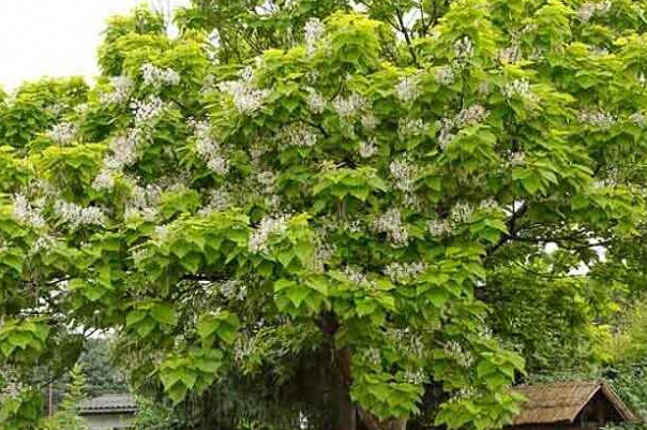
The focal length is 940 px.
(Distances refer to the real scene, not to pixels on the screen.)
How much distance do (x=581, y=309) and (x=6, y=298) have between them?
9.29 meters

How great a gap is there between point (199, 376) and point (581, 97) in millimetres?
5652

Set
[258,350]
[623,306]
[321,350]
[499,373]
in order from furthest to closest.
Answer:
[623,306]
[321,350]
[258,350]
[499,373]

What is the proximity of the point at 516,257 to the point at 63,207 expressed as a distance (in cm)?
752

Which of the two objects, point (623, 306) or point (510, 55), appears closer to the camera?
point (510, 55)

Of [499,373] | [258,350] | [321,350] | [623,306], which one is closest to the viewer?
[499,373]

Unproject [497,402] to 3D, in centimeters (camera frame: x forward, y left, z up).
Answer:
(1032, -190, -204)

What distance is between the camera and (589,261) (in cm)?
1402

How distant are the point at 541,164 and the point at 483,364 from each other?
2.28 meters

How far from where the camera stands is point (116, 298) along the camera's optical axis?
9.98m

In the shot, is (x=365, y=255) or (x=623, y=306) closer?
(x=365, y=255)

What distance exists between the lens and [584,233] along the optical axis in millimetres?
13312

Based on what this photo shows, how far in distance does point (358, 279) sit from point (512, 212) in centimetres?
325

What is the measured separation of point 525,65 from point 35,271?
6.22m

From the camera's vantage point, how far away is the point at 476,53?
10281 mm

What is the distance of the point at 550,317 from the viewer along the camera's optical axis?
15.5 m

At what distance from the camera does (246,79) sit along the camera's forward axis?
10.8 m

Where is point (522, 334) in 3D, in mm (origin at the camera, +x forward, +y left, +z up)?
(15513, -3248, -1945)

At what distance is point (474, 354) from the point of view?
427 inches

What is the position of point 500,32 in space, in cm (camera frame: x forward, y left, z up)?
(1123, -209, 215)

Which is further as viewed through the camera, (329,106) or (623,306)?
(623,306)

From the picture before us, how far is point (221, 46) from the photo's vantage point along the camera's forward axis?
14233 mm

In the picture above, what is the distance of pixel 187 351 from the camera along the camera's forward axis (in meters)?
9.90
